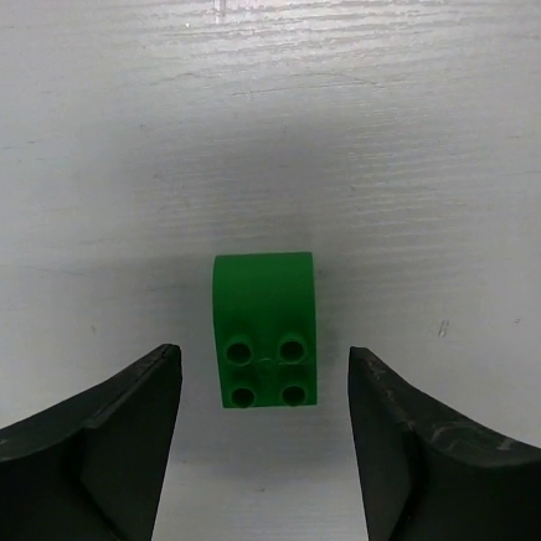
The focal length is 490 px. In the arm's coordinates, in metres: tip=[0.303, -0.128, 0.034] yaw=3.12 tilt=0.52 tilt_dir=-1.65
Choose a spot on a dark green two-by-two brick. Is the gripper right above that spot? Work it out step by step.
Dark green two-by-two brick: pixel (262, 292)
Going straight down, the gripper lands at: (262, 354)
Error right in the image ≈ 0.000 m
Error up in the image ≈ 0.019 m
Image right, in the arm's axes = (cos(yaw), sin(yaw)) = (cos(3.12), sin(3.12)) = (-1.000, 0.022)
Image up, in the arm's axes = (-sin(yaw), cos(yaw)) = (-0.022, -1.000)
Move = error right * image right + error up * image up = 0.000 * (-1.000, 0.022) + 0.019 * (-0.022, -1.000) = (0.000, -0.019) m
Target = tip + move = (0.303, -0.128) + (0.000, -0.019) = (0.303, -0.147) m
Distance to move = sqrt(0.000^2 + (-0.019)^2) = 0.019 m
Lined up (within 0.02 m)? 0.019 < 0.02, so yes
